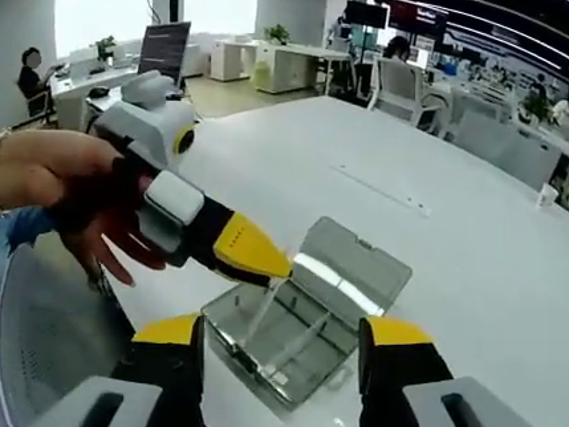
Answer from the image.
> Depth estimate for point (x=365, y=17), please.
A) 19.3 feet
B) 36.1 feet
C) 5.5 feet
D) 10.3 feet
D)
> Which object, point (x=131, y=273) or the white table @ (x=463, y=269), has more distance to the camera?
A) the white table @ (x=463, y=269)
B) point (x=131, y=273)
A)
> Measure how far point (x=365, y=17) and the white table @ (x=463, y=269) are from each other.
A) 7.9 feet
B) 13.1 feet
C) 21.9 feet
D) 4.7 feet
B)
